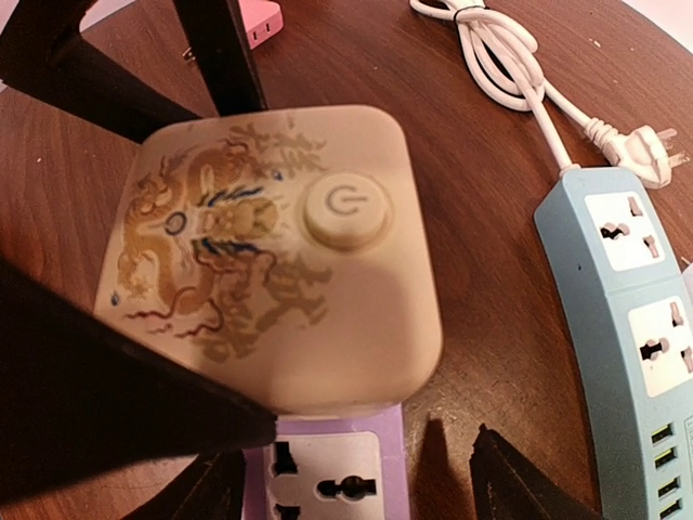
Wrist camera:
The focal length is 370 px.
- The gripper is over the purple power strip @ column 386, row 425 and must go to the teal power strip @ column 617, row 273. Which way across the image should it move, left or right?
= right
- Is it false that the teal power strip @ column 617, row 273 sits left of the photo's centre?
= yes
